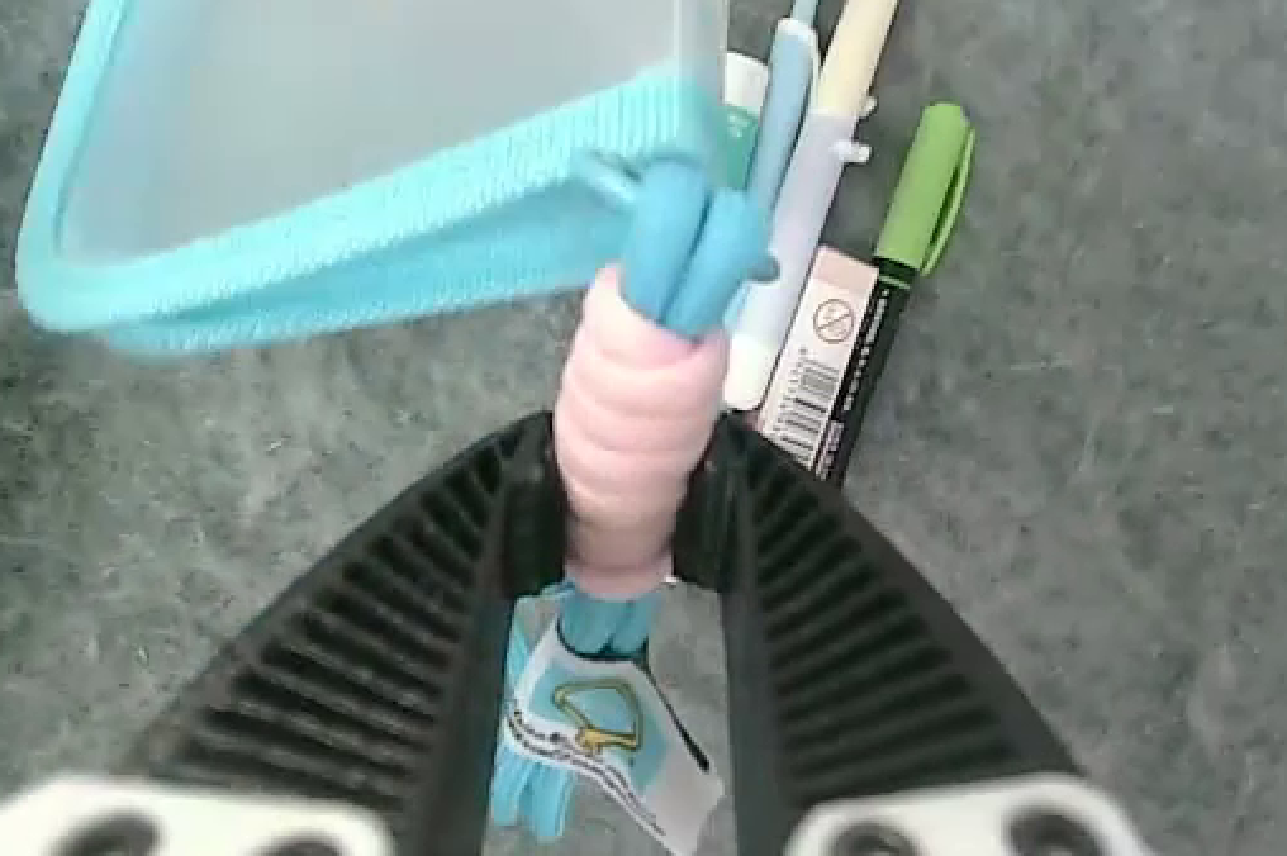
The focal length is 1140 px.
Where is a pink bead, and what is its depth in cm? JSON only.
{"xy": [639, 396], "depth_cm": 11.4}
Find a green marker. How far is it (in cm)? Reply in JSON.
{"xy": [925, 198], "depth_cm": 27.5}
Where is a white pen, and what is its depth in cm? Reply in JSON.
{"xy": [824, 143], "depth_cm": 26.8}
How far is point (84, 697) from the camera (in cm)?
25.2
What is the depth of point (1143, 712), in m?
0.282
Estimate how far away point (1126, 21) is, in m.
0.297
